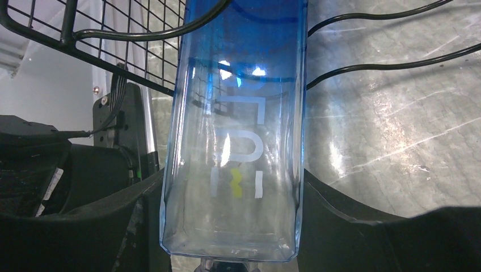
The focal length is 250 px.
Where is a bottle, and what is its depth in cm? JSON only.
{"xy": [238, 113], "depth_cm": 10.5}
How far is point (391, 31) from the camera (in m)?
0.161
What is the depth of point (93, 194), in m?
0.194
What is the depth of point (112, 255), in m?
0.062
